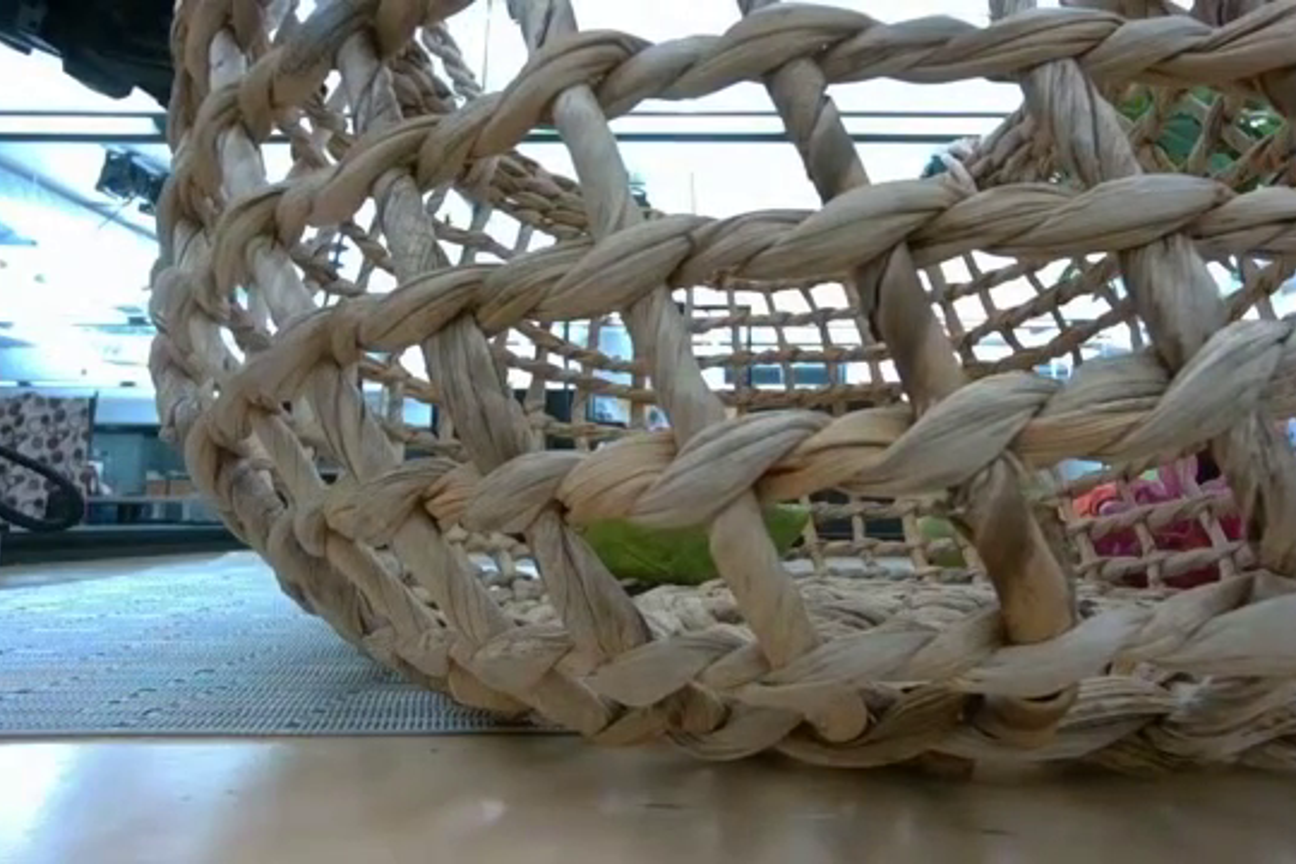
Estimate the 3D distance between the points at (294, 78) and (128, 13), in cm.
6.1
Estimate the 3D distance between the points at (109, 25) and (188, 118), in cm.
6.6
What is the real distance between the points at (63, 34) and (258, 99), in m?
0.072
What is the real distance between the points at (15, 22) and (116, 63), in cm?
5.2
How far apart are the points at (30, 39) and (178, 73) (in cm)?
7.0
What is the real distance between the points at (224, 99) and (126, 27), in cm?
4.3
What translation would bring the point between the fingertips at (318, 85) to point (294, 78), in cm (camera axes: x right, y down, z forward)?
-0.5, 0.2, -1.1
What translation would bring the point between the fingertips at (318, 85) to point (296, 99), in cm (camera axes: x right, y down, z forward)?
-1.2, 0.5, 0.4
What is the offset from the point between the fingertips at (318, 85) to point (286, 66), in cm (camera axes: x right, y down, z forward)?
-0.7, -0.3, -1.2
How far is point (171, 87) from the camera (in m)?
0.354
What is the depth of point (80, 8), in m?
0.305
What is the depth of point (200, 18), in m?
0.326
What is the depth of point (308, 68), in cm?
33.9
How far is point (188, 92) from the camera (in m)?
0.354
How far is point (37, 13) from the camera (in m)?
0.315
